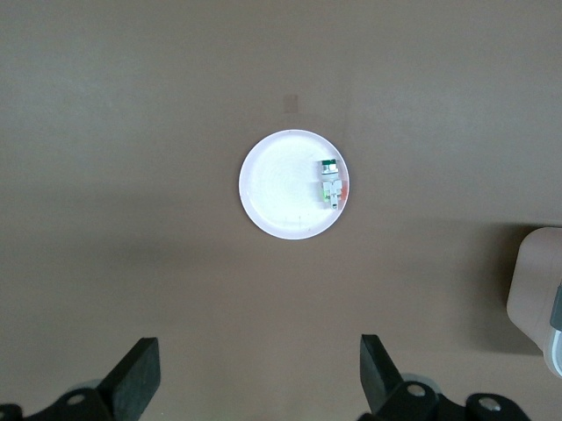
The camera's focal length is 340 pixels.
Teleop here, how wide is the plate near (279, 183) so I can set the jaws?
around 18.5 centimetres

